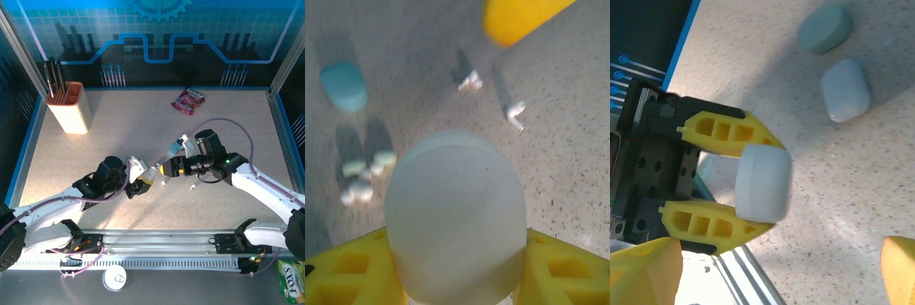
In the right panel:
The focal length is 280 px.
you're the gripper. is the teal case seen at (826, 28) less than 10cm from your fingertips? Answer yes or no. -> no
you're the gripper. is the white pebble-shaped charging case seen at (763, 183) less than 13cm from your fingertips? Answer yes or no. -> yes
